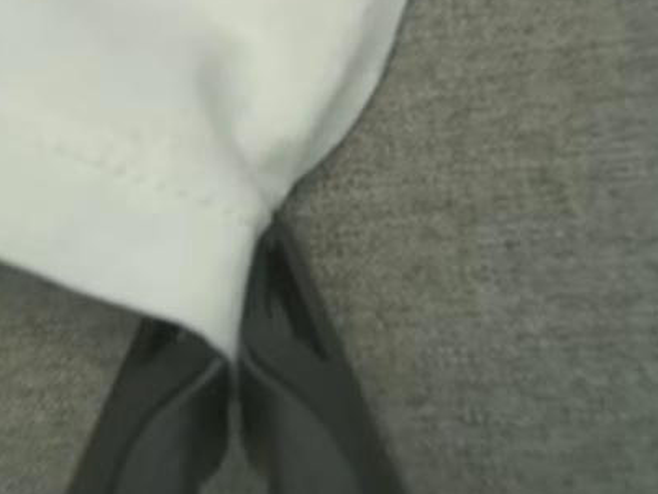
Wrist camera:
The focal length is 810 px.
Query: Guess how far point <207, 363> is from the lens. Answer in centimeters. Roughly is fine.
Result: The distance from the camera to point <207, 363> is 8cm.
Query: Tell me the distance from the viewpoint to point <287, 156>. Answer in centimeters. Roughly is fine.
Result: From where the picture was taken, point <287, 156> is about 9cm away.
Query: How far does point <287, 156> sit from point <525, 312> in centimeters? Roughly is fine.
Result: Measured point to point, point <525, 312> and point <287, 156> are 3cm apart.
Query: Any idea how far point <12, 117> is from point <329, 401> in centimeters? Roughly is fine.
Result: A string stretched from point <12, 117> to point <329, 401> would measure 5cm.
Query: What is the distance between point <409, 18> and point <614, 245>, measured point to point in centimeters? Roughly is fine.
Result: Measured in 3D, the distance from point <409, 18> to point <614, 245> is 3cm.
